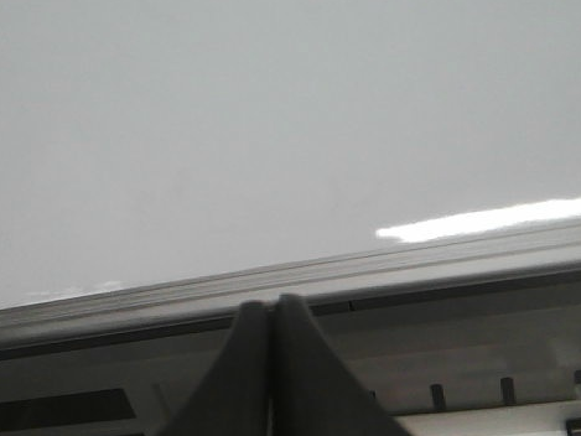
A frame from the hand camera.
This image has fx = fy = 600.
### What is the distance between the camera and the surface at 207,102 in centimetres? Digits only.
31.2

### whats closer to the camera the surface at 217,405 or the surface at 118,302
surface at 217,405

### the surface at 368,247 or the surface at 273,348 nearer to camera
surface at 273,348

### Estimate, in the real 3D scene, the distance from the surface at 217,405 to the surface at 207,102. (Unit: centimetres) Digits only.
25.0

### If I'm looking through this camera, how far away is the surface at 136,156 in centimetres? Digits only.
32.1

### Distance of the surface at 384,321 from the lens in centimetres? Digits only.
30.9

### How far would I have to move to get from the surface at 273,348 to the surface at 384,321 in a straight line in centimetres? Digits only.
22.2

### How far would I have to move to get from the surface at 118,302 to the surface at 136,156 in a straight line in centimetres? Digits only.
7.7

